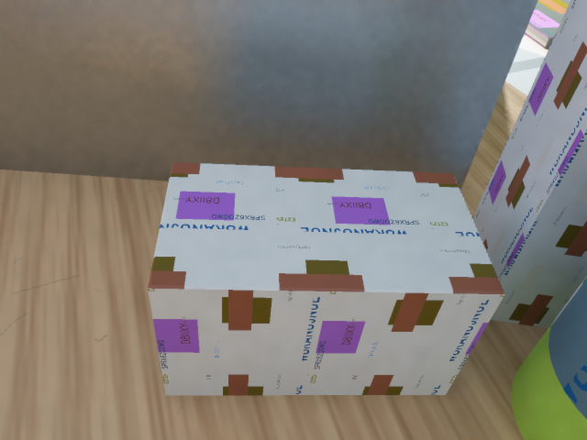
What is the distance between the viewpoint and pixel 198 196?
0.204 meters

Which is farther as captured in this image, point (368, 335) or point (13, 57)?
point (13, 57)

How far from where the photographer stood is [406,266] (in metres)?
0.186

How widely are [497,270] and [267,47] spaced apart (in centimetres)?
15.8

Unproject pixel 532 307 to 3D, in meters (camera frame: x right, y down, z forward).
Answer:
(0.117, 0.043, 0.254)

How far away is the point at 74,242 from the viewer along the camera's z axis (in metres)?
0.278

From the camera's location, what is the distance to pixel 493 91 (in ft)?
0.909

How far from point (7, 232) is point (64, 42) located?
4.15 inches

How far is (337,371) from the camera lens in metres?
0.213

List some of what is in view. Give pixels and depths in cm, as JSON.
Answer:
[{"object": "box", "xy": [316, 281], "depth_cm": 17.7}]

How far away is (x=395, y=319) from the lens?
189 millimetres

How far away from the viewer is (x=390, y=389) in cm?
22.5

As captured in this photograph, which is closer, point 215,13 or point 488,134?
point 215,13

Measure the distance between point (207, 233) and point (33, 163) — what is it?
180 mm

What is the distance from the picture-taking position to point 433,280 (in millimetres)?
182

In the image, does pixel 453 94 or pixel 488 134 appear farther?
pixel 488 134

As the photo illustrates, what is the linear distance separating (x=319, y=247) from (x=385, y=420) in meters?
0.087

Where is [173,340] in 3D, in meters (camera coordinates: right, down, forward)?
(-0.044, 0.045, 0.192)
